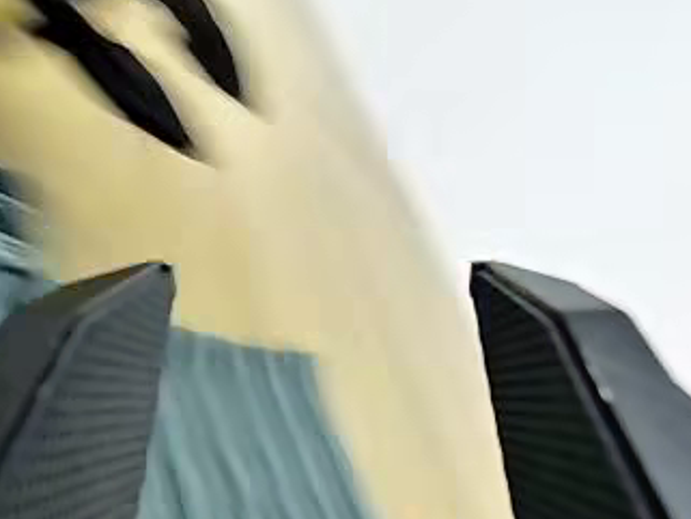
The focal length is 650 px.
How far into the scene is pixel x=37, y=414, counting from the camera? Answer: The distance from the camera to pixel x=37, y=414 is 5.9 cm.
Depth of pixel x=145, y=337 from the viewer? Answer: The distance from the camera to pixel x=145, y=337 is 8.9 cm.
What depth would a depth sensor at the camera report for pixel x=416, y=194? Answer: From where the picture was taken, pixel x=416, y=194 is about 84.7 cm away.
